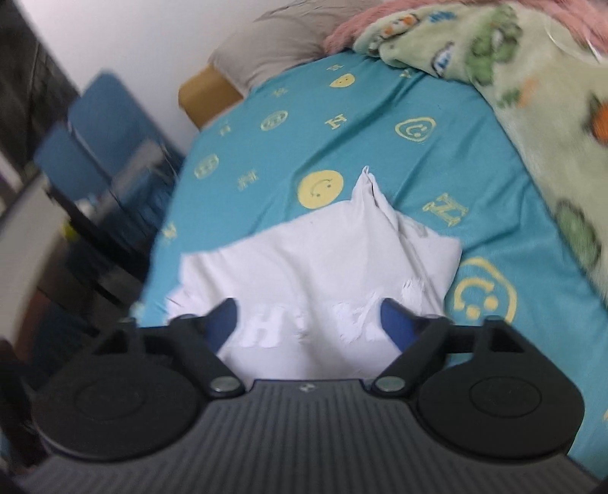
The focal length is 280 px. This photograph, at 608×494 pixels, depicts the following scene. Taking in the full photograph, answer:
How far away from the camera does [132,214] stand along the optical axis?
37.73 inches

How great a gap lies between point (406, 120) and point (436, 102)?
0.070m

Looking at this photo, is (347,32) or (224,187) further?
(347,32)

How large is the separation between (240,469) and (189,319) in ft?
0.216

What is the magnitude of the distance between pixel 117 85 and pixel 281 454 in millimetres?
1459

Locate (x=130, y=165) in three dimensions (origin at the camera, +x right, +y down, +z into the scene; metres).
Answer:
(-0.833, -0.336, 1.106)

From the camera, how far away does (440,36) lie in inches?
16.75

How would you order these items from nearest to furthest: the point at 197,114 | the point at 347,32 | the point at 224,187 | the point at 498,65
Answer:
1. the point at 498,65
2. the point at 224,187
3. the point at 347,32
4. the point at 197,114

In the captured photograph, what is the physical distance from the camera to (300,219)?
32.6cm

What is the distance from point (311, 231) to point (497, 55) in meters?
0.387

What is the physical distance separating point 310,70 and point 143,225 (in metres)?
0.852

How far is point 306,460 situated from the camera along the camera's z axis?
3.6cm

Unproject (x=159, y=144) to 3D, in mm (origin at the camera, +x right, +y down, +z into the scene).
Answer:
(-672, -416, 1106)

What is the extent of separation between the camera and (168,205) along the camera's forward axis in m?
0.999

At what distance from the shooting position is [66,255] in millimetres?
974

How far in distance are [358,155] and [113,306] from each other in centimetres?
155.8

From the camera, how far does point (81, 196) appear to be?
1.153 m

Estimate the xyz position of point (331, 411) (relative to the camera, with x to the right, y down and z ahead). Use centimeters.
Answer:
(0.4, 3.4, 4.8)

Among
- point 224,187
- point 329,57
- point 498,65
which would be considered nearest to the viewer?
point 498,65

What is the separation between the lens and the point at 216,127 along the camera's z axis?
85.2cm

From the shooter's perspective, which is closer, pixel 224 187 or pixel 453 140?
pixel 453 140

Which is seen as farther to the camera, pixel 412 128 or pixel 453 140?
pixel 412 128

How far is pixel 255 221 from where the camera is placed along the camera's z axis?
1.352ft
